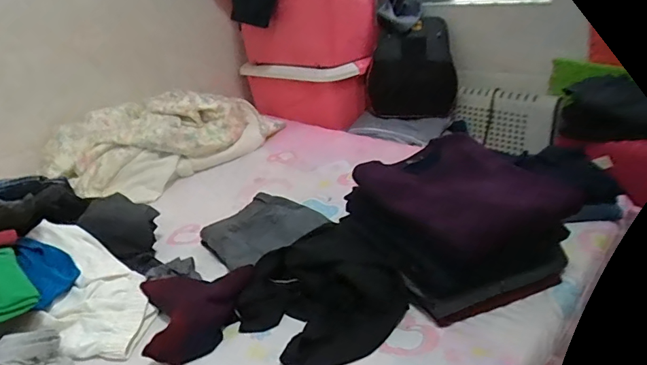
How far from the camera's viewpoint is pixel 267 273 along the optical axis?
2.794 ft

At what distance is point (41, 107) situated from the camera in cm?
166.7

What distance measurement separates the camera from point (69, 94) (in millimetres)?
1723

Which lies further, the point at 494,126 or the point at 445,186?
the point at 494,126

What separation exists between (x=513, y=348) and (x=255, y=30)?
5.040ft

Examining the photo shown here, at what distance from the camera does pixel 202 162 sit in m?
1.524

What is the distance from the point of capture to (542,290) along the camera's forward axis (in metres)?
0.818

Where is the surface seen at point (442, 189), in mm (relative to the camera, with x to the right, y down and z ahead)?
(217, 13, 855)

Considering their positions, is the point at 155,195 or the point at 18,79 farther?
the point at 18,79

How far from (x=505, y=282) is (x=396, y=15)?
126.9cm

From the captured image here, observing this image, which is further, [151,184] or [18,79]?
[18,79]

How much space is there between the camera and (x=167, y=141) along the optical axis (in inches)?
57.00

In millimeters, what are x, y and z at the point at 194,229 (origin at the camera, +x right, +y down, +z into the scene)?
(-324, 117, 1177)

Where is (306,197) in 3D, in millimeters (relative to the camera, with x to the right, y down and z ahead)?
(-46, 42, 1297)

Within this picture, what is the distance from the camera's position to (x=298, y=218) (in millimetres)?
1072

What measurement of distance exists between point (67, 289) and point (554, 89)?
1.551m

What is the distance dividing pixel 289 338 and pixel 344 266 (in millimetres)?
154

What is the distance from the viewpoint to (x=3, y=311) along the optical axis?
31.78 inches

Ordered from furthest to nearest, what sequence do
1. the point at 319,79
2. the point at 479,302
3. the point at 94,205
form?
the point at 319,79 → the point at 94,205 → the point at 479,302

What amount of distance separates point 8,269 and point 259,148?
0.922m

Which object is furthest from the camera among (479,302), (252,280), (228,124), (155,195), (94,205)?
(228,124)

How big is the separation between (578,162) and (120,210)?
1.137 meters

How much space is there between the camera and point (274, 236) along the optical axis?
1033mm
